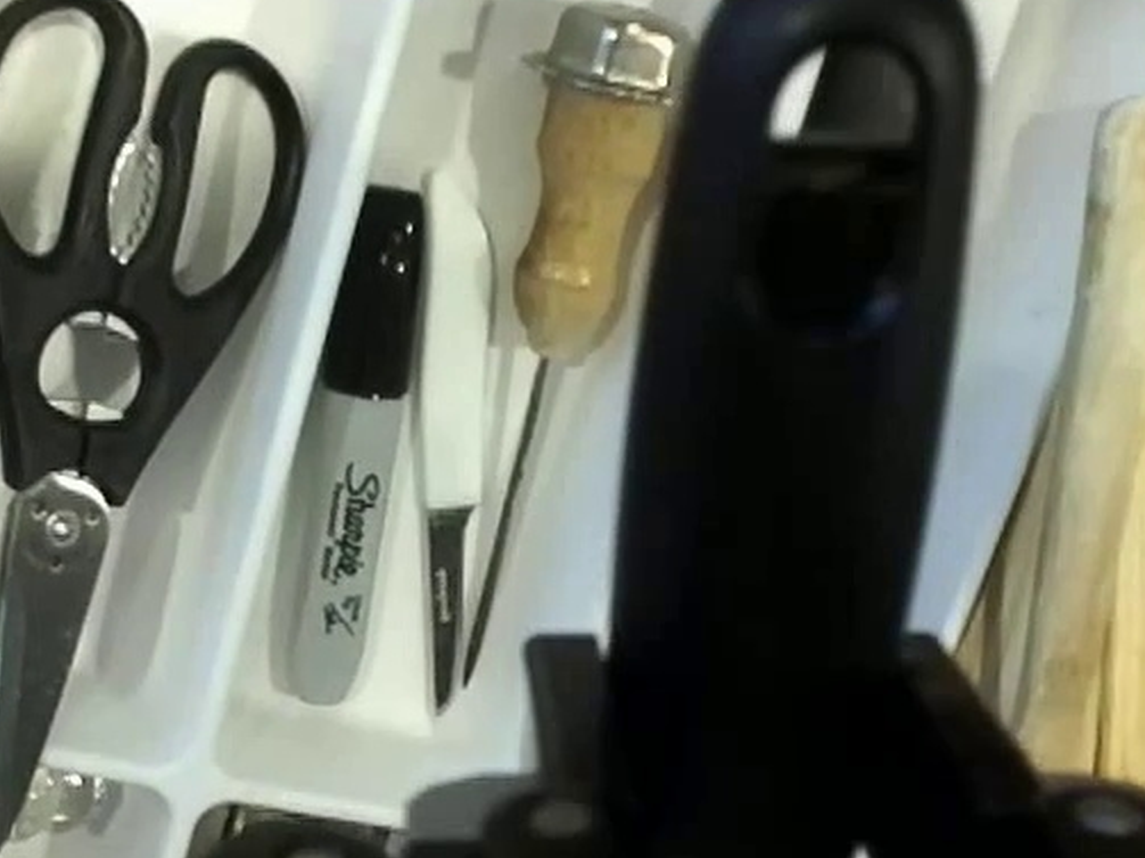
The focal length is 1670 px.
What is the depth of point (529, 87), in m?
0.421
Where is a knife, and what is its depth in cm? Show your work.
Location: (456, 285)
Endpoints: (446, 709), (459, 172)
Span in the image = sqrt((459 - 446)**2 + (709 - 172)**2) = 537 px
True span ~ 14.2 cm
Depth = focal length * true span / span in the image = 1670 * 14.2 / 537 = 44.2 cm
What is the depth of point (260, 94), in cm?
40.3
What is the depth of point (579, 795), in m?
0.131
